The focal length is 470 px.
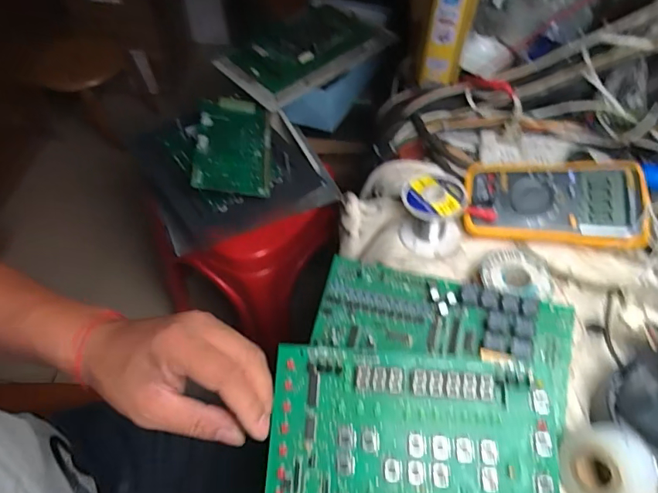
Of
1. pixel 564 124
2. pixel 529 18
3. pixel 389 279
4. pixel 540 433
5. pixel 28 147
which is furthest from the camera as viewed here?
pixel 28 147

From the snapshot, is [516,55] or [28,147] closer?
[516,55]

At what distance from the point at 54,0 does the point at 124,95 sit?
0.36 m

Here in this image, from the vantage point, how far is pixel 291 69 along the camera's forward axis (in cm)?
86.7

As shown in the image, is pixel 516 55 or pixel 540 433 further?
pixel 516 55

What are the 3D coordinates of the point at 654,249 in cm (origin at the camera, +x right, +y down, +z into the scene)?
(32.7, 0.3, 48.5)

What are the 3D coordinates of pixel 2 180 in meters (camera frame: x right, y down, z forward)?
(-0.946, -0.192, 1.345)

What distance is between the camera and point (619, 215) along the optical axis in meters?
0.50

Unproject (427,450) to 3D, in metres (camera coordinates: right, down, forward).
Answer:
(0.076, 0.156, 0.364)

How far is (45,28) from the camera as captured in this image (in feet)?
4.26

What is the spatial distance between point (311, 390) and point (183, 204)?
1.625ft

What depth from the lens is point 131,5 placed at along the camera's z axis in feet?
4.71

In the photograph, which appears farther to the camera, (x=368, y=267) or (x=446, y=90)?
(x=446, y=90)

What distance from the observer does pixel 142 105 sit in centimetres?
163.3

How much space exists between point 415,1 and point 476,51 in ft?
0.59

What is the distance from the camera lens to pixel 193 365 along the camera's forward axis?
0.29 meters

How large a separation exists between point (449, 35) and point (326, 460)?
1.837ft

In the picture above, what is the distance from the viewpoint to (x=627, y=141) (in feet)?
1.85

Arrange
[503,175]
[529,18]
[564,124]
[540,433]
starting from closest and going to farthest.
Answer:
1. [540,433]
2. [503,175]
3. [564,124]
4. [529,18]

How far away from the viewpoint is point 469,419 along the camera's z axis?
37.0cm

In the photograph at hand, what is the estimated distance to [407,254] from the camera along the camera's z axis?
0.52m

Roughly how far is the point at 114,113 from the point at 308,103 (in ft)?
3.33

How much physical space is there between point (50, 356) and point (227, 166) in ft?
1.49
